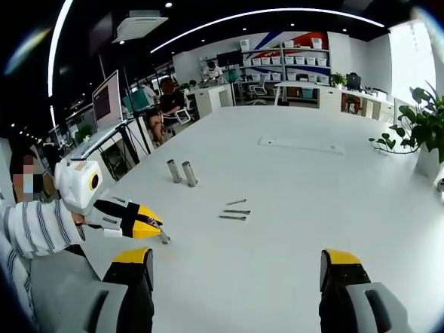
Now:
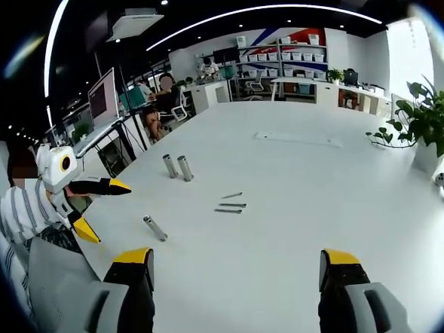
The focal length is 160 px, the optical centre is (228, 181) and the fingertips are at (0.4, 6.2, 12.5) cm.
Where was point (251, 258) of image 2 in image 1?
[254, 264]
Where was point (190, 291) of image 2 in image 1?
[191, 294]
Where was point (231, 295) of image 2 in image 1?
[233, 299]
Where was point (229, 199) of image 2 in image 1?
[233, 205]
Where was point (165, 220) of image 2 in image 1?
[169, 224]
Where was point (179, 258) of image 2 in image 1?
[182, 261]
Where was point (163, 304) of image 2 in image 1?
[164, 307]
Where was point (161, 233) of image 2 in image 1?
[164, 236]
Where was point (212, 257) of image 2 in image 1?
[215, 262]
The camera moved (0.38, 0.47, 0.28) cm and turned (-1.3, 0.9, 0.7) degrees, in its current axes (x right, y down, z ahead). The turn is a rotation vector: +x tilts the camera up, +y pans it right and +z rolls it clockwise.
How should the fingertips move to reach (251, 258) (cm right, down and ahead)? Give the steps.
In image 1: (254, 264)
Lens distortion: too large to triangulate
Estimated depth ≈ 21.8 cm
Right of the camera ≈ 3.4 cm
Down from the camera ≈ 11.6 cm
From the fingertips = (right, down, depth) − fingertips = (3.4, 11.6, 21.8) − (0.4, 6.2, 12.5) = (3.0, 5.4, 9.3) cm
Between the fingers? no
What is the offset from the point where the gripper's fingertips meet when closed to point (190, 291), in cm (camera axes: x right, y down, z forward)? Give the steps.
In image 1: (191, 294)
Lens distortion: too large to triangulate
Estimated depth ≈ 18.8 cm
Right of the camera ≈ -5.5 cm
Down from the camera ≈ 15.9 cm
From the fingertips = (right, down, depth) − fingertips = (-5.5, 15.9, 18.8) − (0.4, 6.2, 12.5) = (-5.9, 9.7, 6.3) cm
Between the fingers? no
